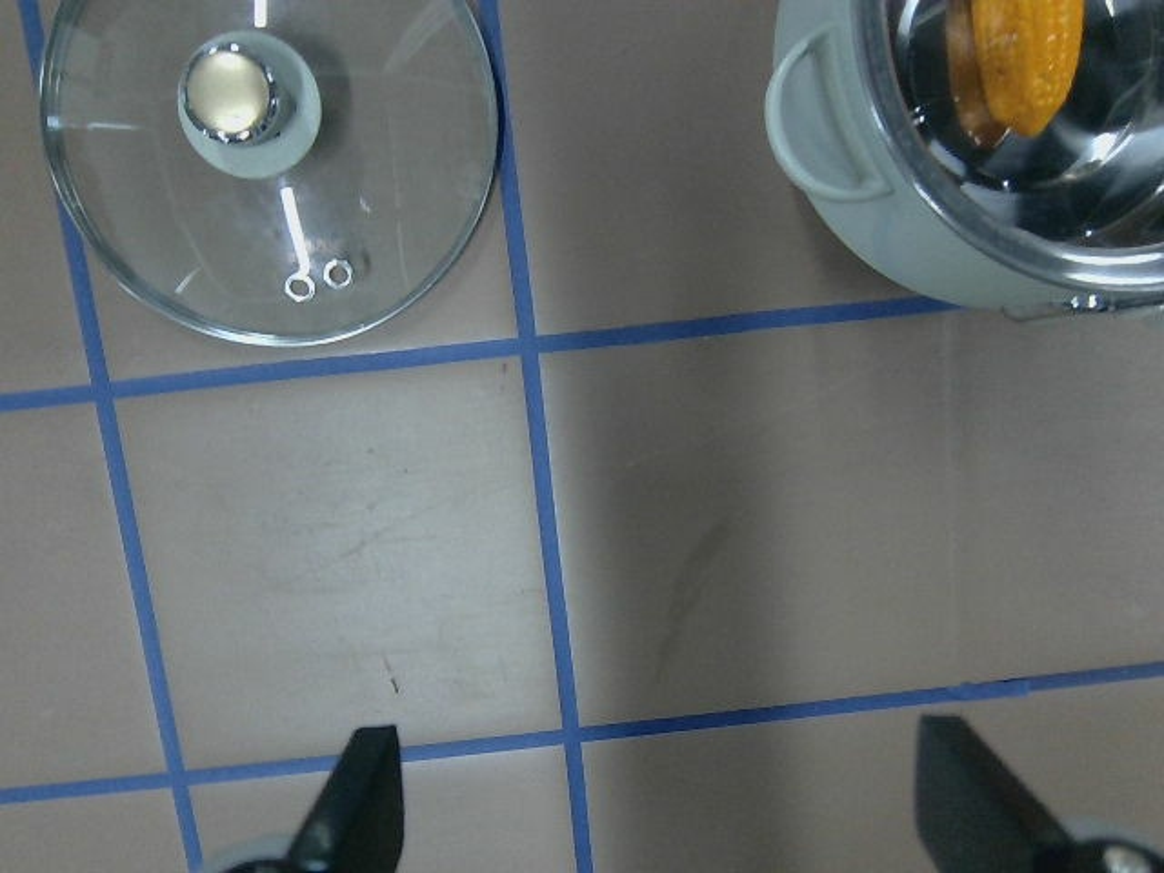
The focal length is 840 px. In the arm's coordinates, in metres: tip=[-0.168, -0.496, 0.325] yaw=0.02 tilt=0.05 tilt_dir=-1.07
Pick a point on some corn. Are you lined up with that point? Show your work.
Corn: pixel (1019, 75)
Spot straight below the gripper: (595, 455)
Gap right in the picture ~ 0.192 m
Gap up in the picture ~ 0.185 m
Picture right, in the arm's axes = (cos(yaw), sin(yaw)) = (cos(0.02), sin(0.02)) = (1.000, 0.020)
Picture up, in the arm's axes = (-sin(yaw), cos(yaw)) = (-0.020, 1.000)
Move = gap right * picture right + gap up * picture up = 0.192 * (1.000, 0.020) + 0.185 * (-0.020, 1.000) = (0.188, 0.189) m
New position = tip + move = (-0.168, -0.496) + (0.188, 0.189) = (0.020, -0.307) m
Length of the move = sqrt(0.188**2 + 0.189**2) = 0.267 m
Lined up (within 0.02 m)? 0.267 >= 0.02, so no
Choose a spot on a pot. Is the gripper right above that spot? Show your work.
Pot: pixel (855, 219)
Spot straight below the gripper: (595, 455)
Gap right in the picture ~ 0.114 m
Gap up in the picture ~ 0.121 m
Picture right, in the arm's axes = (cos(yaw), sin(yaw)) = (cos(0.02), sin(0.02)) = (1.000, 0.020)
Picture up, in the arm's axes = (-sin(yaw), cos(yaw)) = (-0.020, 1.000)
Move = gap right * picture right + gap up * picture up = 0.114 * (1.000, 0.020) + 0.121 * (-0.020, 1.000) = (0.112, 0.123) m
New position = tip + move = (-0.168, -0.496) + (0.112, 0.123) = (-0.056, -0.373) m
Length of the move = sqrt(0.112**2 + 0.123**2) = 0.166 m
Lined up (within 0.02 m)? 0.166 >= 0.02, so no
